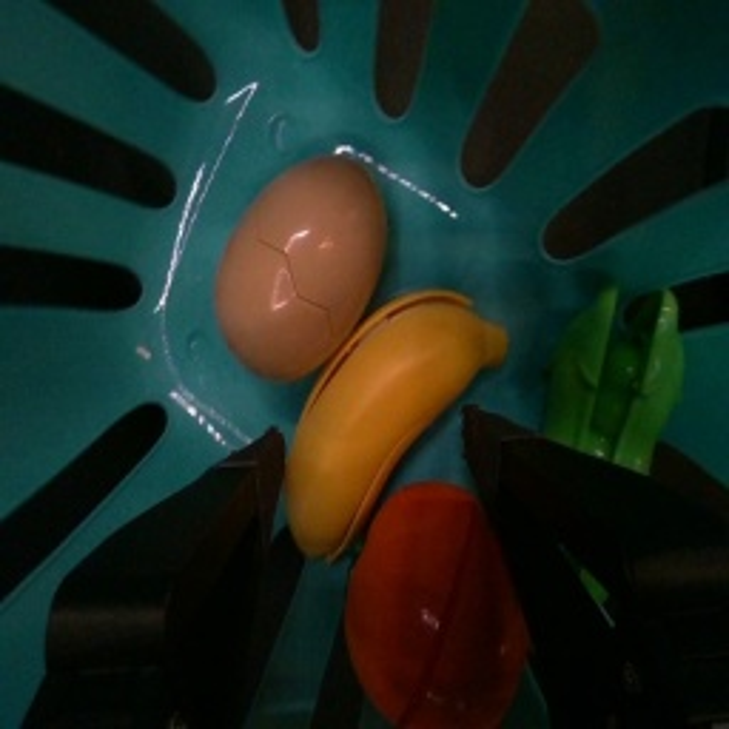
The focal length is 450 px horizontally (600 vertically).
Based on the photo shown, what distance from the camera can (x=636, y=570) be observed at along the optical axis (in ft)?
0.235

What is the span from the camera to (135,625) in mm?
69

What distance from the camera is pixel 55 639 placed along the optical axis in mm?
68

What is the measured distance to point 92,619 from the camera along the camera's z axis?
0.069 m

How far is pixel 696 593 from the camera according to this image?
0.072 meters

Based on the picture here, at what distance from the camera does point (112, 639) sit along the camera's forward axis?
6.8 centimetres
